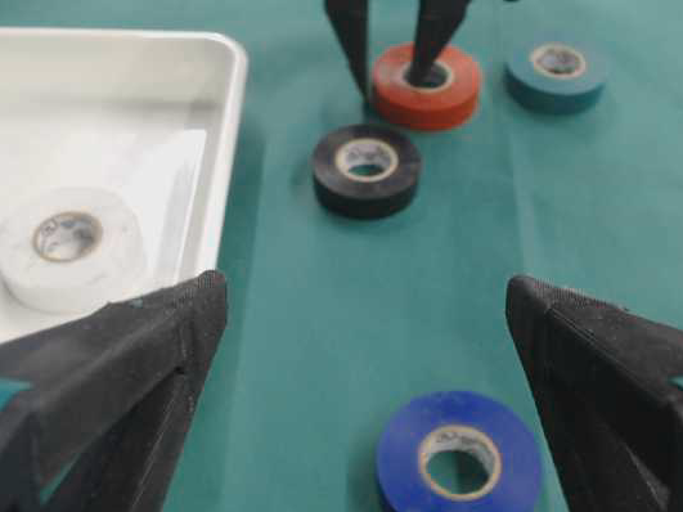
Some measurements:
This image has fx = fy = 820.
Camera distance of point 347,18?
Answer:
48 centimetres
Camera distance of point 506,106?
Answer:
56 centimetres
Camera distance of point 108,337?
Answer:
12 centimetres
Camera distance of point 106,301?
Answer:
44 centimetres
Camera distance of point 205,135?
Answer:
53 centimetres
Camera distance of point 112,121?
Answer:
54 centimetres
Quick one: depth of point 425,176?
Answer:
51 centimetres
